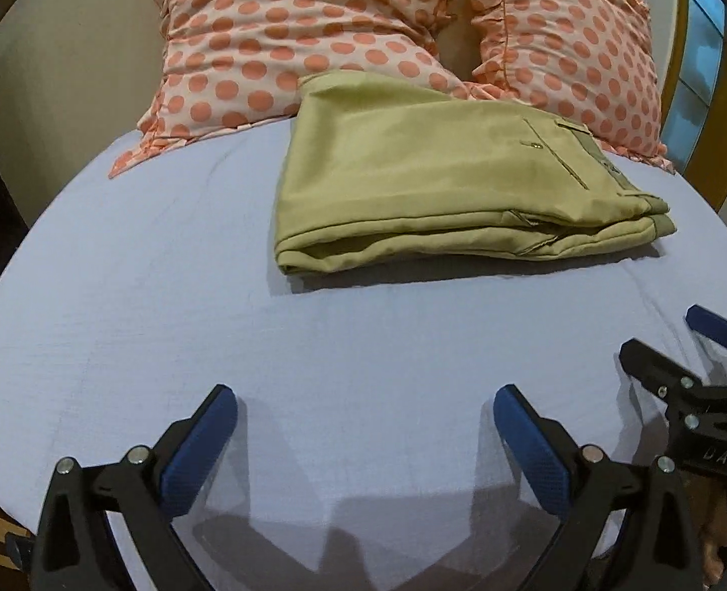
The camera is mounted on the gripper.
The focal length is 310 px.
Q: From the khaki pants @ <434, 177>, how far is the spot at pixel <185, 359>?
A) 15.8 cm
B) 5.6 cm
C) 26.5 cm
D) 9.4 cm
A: A
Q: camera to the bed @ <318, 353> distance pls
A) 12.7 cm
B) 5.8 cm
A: A
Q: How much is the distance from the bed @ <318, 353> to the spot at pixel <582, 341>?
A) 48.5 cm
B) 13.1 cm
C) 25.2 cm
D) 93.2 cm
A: B
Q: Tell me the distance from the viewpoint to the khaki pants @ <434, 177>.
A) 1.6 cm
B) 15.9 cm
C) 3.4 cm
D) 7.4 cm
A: B
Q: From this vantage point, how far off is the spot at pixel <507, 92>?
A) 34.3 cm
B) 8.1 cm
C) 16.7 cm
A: A
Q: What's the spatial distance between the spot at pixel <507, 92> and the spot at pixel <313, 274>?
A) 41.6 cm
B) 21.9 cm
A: A
